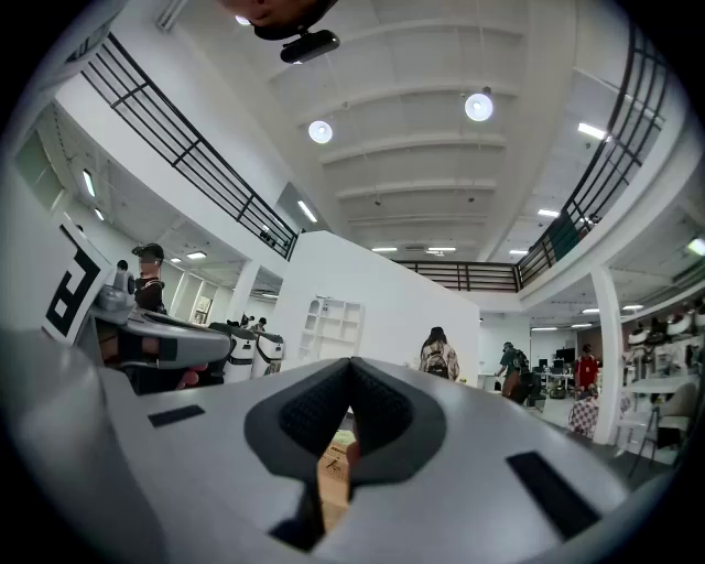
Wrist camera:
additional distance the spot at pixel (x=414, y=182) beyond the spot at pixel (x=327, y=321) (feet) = 6.2
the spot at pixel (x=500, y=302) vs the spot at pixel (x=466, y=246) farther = spot at pixel (x=466, y=246)
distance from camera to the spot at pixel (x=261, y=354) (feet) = 8.0
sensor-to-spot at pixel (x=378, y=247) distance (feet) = 25.2
